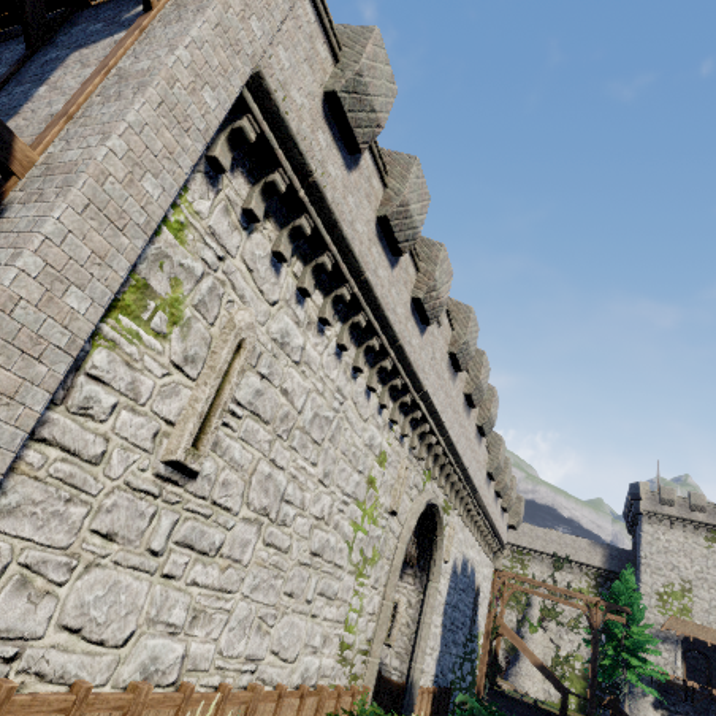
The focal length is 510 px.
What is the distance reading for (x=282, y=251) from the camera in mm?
8086

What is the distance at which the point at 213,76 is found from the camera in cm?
577

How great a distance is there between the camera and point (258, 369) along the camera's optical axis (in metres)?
8.23

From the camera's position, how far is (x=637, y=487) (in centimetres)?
5931

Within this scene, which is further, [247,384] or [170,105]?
[247,384]

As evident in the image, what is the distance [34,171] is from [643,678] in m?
64.0

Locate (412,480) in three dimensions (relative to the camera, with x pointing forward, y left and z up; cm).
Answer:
(1615, -160, -366)

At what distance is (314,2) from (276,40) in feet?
4.47

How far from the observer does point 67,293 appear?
4.49 m

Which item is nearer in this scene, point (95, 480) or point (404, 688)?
point (95, 480)

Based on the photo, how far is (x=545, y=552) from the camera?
204 ft

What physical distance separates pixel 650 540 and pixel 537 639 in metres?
15.7

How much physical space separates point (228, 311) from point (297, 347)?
2080 mm

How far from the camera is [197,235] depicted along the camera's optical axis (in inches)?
258

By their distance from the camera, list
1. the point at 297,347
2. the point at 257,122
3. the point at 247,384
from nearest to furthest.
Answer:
the point at 257,122 < the point at 247,384 < the point at 297,347

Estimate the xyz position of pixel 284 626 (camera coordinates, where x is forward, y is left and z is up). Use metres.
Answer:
(9.96, 1.43, -4.95)

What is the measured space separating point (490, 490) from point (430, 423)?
38.7 feet

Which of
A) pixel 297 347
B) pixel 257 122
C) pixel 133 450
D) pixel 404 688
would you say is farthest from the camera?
pixel 404 688

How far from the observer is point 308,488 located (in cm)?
1020

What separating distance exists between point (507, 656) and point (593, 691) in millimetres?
28840

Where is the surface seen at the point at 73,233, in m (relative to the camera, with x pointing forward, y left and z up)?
(4.45, 2.66, 1.16)

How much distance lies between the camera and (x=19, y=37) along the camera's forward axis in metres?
8.10
